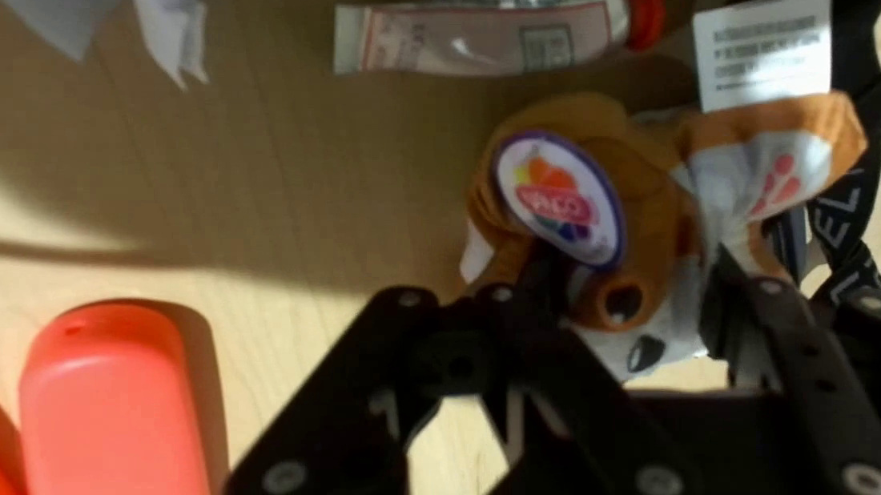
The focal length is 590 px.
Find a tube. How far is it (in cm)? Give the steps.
Location: (497, 30)
Edge pixels: (334, 48), (666, 10)
Size in pixels = √((666 - 334)² + (48 - 10)²) = 334 px
Physical size ≈ 8.1 cm
Depth = focal length × physical size / size in pixels = 590 × 8.1 / 334 = 14.3 cm
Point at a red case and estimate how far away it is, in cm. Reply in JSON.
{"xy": [111, 399], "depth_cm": 14.2}
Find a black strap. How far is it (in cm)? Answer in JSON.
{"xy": [879, 102], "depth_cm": 17.1}
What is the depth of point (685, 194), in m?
0.132
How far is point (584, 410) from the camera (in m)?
0.084
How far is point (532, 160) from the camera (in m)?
0.132
